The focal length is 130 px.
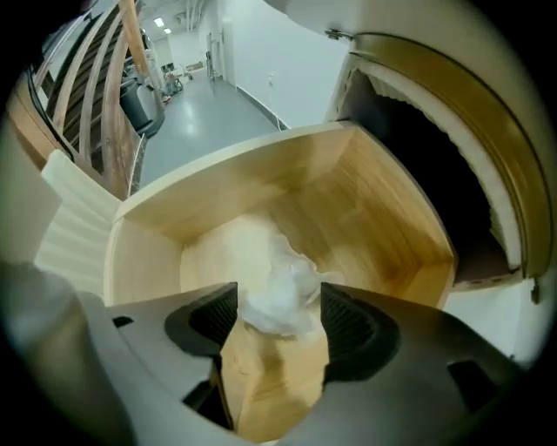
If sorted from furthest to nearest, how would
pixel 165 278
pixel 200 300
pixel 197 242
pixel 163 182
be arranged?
pixel 197 242, pixel 165 278, pixel 163 182, pixel 200 300

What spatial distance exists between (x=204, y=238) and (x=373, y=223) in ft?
0.820

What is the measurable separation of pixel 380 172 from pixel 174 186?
21.8cm

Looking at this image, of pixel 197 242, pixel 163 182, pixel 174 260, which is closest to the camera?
pixel 163 182

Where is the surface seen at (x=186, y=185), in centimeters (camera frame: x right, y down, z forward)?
(-7.3, -2.9, 9.2)

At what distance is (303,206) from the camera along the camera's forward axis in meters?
0.195

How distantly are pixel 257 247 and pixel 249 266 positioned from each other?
0.083ft

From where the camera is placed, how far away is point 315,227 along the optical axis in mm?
183

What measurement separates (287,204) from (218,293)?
0.150 meters

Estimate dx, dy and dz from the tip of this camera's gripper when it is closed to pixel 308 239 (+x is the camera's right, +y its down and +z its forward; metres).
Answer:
(0.050, -0.029, 0.069)

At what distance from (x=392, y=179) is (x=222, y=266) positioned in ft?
0.777

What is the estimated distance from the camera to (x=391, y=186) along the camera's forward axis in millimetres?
129

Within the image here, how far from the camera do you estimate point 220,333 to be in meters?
0.066

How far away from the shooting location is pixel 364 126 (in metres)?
0.132

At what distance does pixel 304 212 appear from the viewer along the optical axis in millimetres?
190

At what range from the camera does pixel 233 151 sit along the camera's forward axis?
97 millimetres

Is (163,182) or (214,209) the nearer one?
(163,182)

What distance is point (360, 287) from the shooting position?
0.154 m

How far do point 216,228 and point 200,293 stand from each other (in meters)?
0.120

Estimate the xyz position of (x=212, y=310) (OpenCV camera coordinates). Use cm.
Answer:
(-3.6, 5.0, 6.1)

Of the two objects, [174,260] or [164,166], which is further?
[164,166]

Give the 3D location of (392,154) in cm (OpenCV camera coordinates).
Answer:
(13.5, -7.8, 11.5)

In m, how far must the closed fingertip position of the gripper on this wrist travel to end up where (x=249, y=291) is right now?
0.058

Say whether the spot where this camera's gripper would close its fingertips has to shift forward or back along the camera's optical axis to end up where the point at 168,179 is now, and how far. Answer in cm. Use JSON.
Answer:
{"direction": "back", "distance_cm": 2.3}

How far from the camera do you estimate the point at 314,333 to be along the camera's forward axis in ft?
0.432

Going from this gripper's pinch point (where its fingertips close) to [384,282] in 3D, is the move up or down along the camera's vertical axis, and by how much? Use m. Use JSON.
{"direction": "down", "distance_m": 0.040}

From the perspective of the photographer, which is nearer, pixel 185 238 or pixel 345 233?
pixel 185 238
